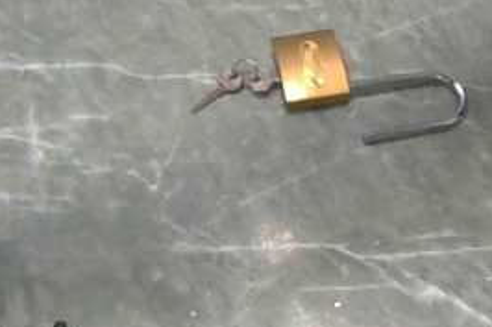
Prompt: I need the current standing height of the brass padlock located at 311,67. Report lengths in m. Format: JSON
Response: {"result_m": 0.017}

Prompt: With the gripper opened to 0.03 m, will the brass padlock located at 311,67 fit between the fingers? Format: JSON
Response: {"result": false}

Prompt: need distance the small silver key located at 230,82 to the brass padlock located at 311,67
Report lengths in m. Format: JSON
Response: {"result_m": 0.059}

